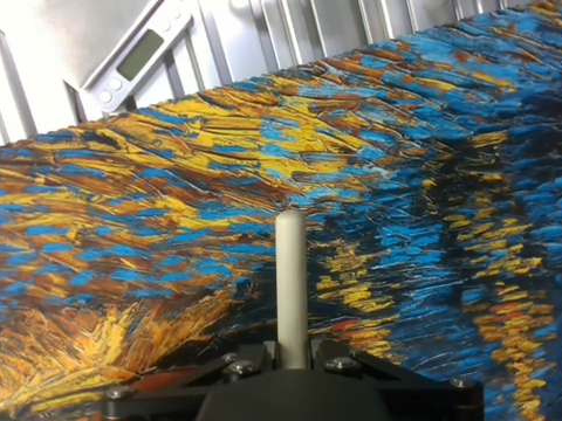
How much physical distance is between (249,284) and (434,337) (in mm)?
168

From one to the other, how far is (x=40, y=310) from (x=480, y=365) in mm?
374

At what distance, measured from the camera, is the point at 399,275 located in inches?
17.69

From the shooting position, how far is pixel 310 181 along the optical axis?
435 mm

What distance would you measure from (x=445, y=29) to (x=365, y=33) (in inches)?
2.57

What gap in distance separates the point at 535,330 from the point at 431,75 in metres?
0.24

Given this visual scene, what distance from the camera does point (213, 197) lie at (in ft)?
1.41

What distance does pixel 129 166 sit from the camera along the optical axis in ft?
1.39

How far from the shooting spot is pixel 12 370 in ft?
1.43

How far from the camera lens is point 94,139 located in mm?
419

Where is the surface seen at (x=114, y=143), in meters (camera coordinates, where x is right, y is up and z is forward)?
(-0.131, 0.053, 0.421)

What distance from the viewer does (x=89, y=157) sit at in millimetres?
421

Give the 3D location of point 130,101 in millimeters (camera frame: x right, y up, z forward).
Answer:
(-117, 86, 419)

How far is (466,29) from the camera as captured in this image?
427 millimetres

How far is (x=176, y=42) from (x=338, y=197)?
7.01 inches

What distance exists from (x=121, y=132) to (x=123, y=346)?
174 millimetres

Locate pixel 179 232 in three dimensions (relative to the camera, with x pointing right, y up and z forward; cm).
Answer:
(-8.2, -1.8, 43.2)

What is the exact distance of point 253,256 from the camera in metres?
0.44
